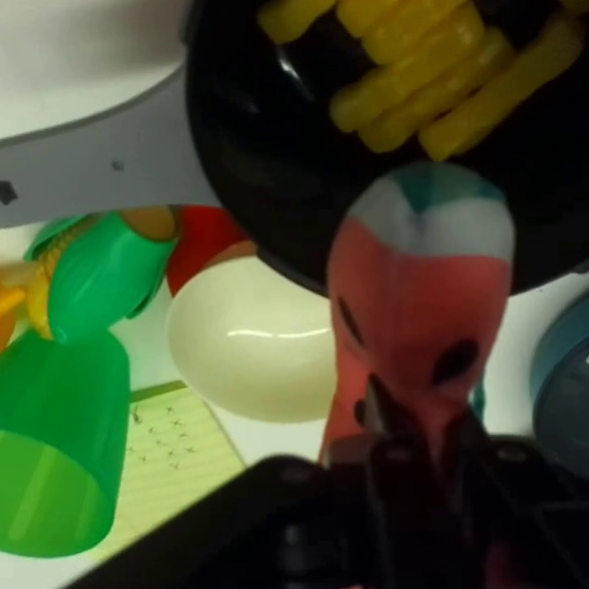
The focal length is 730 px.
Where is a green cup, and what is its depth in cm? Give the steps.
Position in the image: (17, 456)
Edge pixels: (10, 552), (26, 333)
Apparent size = sqrt((26 - 10)**2 + (552 - 333)**2) = 220 px
True size ~ 9.0 cm
Depth = focal length * true size / apparent size = 730 * 9.0 / 220 = 29.9 cm
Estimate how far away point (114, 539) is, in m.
0.410
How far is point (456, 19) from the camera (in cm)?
21.5
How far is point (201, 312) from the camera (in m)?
0.269
